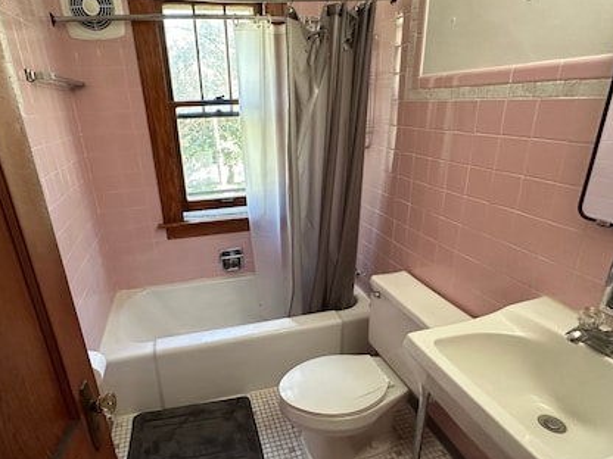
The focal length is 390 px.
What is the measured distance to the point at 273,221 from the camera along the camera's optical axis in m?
2.10

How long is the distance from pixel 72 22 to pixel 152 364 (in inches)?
69.3

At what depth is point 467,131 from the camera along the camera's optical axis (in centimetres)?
144

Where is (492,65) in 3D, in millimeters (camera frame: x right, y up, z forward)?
(574, 509, 1327)

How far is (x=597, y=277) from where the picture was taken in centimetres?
109

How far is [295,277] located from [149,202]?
41.1 inches

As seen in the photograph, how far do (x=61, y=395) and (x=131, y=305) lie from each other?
6.10 ft

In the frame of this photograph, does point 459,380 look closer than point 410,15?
Yes

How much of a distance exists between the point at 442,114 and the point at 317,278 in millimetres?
984

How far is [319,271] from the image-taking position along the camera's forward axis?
6.79 ft

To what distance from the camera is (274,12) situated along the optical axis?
2.18 m

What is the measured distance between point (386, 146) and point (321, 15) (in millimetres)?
641

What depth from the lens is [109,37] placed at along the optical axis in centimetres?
202

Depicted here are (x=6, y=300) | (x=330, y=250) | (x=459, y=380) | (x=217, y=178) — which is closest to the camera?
(x=6, y=300)

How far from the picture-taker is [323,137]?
1.91 m

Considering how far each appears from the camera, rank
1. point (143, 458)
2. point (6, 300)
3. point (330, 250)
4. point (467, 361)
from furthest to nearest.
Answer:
point (330, 250) > point (143, 458) > point (467, 361) > point (6, 300)

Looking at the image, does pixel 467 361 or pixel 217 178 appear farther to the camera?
pixel 217 178

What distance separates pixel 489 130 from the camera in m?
1.35

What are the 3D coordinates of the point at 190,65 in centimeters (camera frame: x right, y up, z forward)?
(-68, 93, 226)

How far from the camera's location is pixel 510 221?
4.31ft

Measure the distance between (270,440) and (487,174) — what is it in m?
1.42

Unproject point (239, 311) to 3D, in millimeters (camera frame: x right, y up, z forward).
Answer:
(-471, -569, 2628)

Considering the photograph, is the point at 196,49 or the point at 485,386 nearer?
the point at 485,386
